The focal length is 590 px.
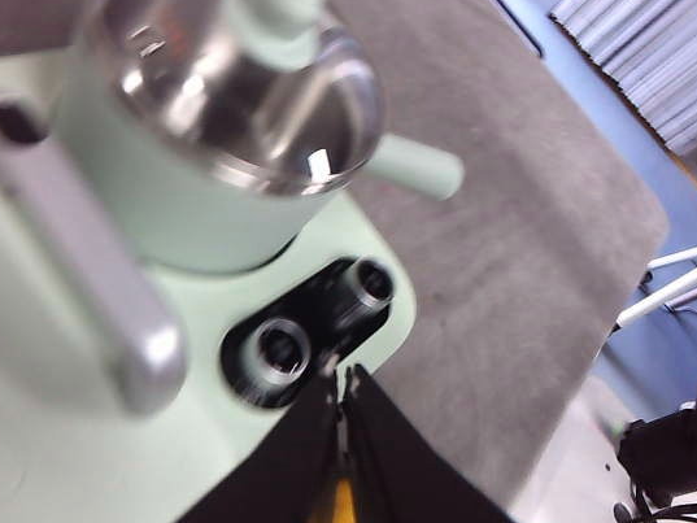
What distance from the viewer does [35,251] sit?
243 millimetres

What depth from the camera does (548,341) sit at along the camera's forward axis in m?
0.550

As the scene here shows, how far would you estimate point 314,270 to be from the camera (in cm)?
36.7

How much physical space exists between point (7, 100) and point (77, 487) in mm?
150

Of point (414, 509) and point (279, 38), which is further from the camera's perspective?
point (279, 38)

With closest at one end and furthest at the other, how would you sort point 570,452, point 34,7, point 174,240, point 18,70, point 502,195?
point 174,240, point 18,70, point 34,7, point 570,452, point 502,195

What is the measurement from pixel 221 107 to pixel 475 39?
0.611 metres

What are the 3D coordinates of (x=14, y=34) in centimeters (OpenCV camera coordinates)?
(-22.8, -15.6, 39.9)

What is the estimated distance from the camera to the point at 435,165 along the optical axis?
37.6cm

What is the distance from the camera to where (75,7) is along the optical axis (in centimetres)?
43.8

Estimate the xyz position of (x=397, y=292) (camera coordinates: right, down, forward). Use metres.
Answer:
(0.033, 0.021, 0.398)

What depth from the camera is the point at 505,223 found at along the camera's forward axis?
0.608m

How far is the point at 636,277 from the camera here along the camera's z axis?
696 mm

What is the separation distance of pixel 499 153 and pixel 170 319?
0.524 meters

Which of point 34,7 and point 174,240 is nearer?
point 174,240

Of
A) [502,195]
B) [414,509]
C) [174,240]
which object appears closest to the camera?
[414,509]

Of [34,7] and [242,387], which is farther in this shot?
[34,7]

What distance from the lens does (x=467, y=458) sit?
433 mm

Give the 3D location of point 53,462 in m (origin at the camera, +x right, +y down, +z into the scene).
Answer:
(-0.106, 0.072, 0.214)

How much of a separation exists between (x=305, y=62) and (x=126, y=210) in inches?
4.43

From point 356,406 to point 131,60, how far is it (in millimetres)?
213

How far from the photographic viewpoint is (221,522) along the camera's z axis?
7.2cm

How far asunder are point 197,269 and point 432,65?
473mm
